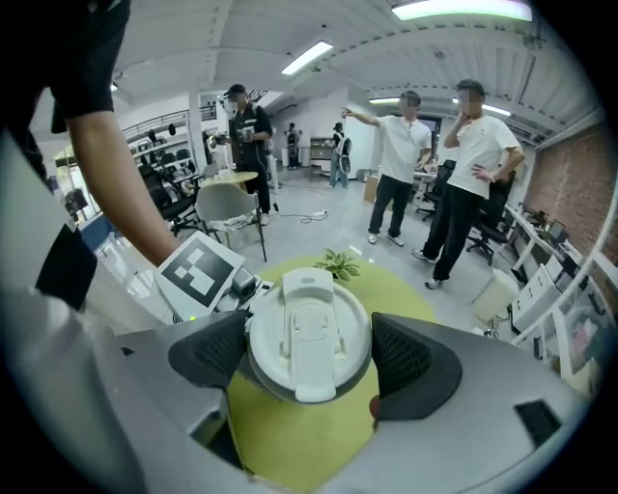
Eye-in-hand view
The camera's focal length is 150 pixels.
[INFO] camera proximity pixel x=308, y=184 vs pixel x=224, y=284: pixel x=224, y=284
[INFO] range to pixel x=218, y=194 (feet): 3
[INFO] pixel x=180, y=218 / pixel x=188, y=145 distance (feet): 7
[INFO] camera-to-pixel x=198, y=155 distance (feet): 8
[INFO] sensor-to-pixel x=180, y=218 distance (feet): 5
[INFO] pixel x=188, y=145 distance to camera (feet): 7
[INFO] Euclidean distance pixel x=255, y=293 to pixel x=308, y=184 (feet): 13
